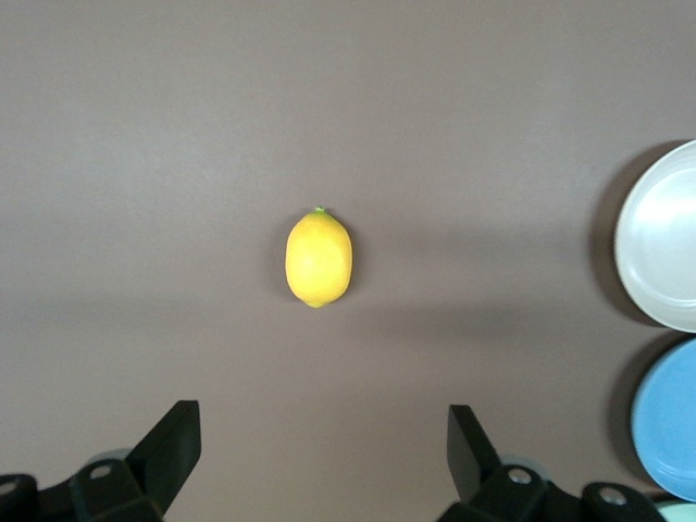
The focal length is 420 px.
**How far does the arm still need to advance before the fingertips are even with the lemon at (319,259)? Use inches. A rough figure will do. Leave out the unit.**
8

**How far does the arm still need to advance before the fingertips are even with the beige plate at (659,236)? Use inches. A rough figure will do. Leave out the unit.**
11

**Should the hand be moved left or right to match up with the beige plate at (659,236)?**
right

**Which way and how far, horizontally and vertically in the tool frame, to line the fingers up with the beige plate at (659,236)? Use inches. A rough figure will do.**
13 right, 3 up

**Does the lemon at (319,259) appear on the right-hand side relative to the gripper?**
no

